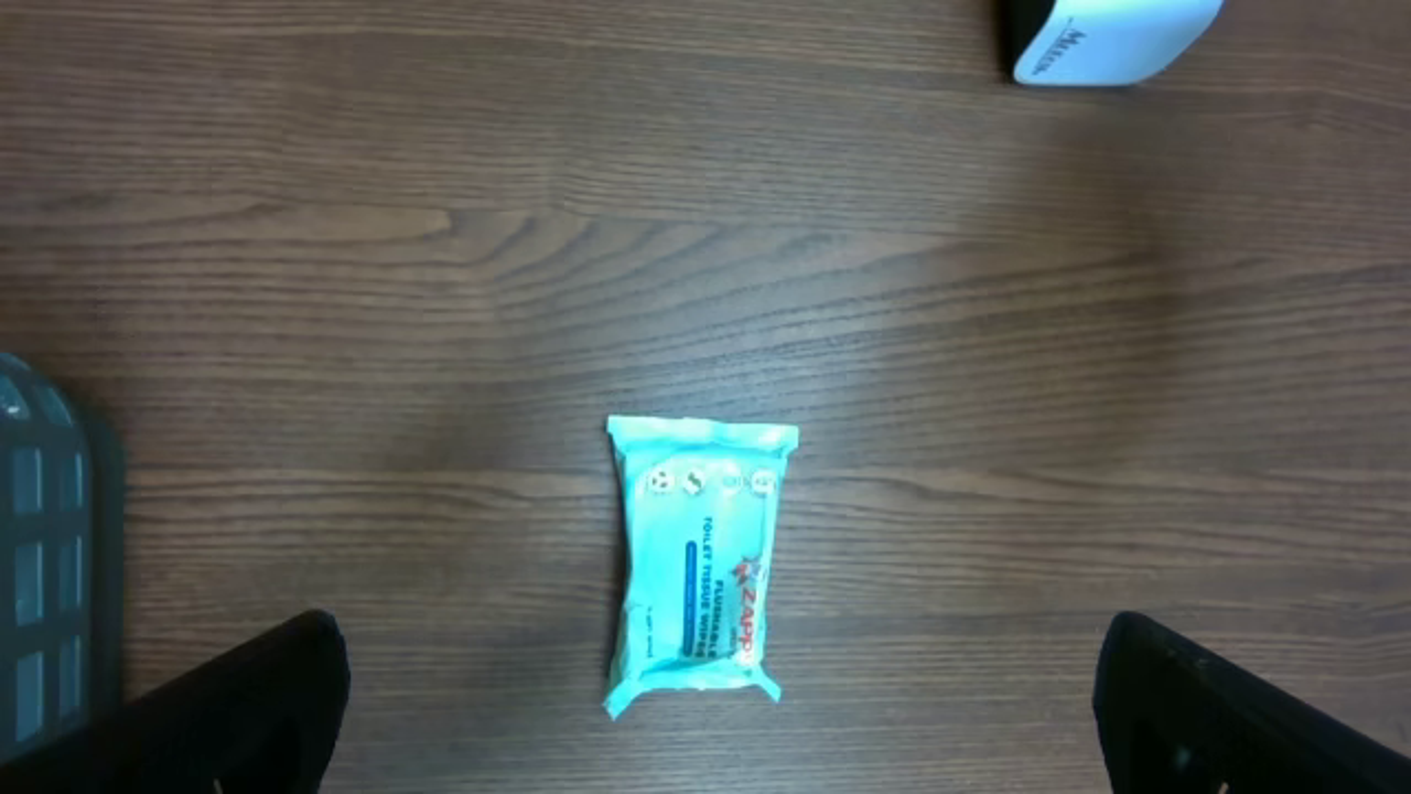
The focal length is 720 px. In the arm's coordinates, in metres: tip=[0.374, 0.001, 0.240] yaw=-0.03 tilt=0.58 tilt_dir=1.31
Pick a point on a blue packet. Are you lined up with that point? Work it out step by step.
Blue packet: at (697, 466)
Where the gripper would land: (629, 530)
Gap right in the image ≈ 0.030 m
Gap up in the image ≈ 0.029 m
Image right, in the arm's axes = (cos(yaw), sin(yaw)) = (cos(-0.03), sin(-0.03)) = (1.000, -0.030)
Image up, in the arm's axes = (-sin(yaw), cos(yaw)) = (0.030, 1.000)
Move = gap right * image right + gap up * image up = 0.030 * (1.000, -0.030) + 0.029 * (0.030, 1.000) = (0.031, 0.028) m
New position = tip + move = (0.374, 0.001) + (0.031, 0.028) = (0.405, 0.029) m
Distance to move = sqrt(0.031^2 + 0.028^2) = 0.042 m
Lined up (within 0.02 m)? 0.042 >= 0.02, so no
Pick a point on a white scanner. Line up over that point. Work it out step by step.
White scanner: at (1090, 43)
Where the gripper would land: (629, 530)
Gap right in the image ≈ 0.222 m
Gap up in the image ≈ 0.242 m
Image right, in the arm's axes = (cos(yaw), sin(yaw)) = (cos(-0.03), sin(-0.03)) = (1.000, -0.030)
Image up, in the arm's axes = (-sin(yaw), cos(yaw)) = (0.030, 1.000)
Move = gap right * image right + gap up * image up = 0.222 * (1.000, -0.030) + 0.242 * (0.030, 1.000) = (0.229, 0.235) m
New position = tip + move = (0.374, 0.001) + (0.229, 0.235) = (0.603, 0.236) m
Distance to move = sqrt(0.229^2 + 0.235^2) = 0.328 m
Already lined up (within 0.02 m)? 0.328 >= 0.02, so no
